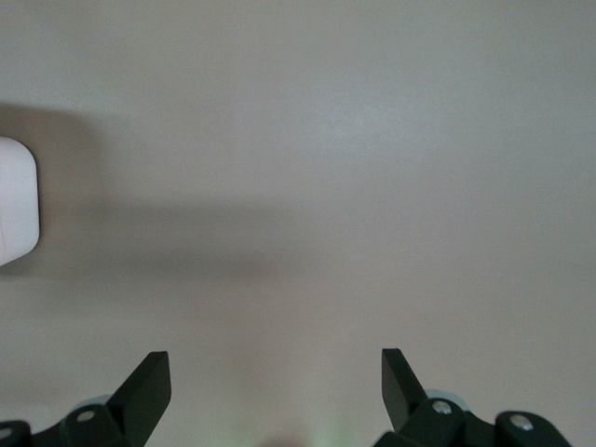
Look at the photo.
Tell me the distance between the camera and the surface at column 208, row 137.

57.8 cm

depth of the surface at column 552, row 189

58.7 cm

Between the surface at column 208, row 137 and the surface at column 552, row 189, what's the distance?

56.9 cm

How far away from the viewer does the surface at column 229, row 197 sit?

59.6 cm

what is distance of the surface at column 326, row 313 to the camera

63.3 cm

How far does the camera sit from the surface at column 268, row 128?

57.4 cm

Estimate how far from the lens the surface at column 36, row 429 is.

68.2 cm

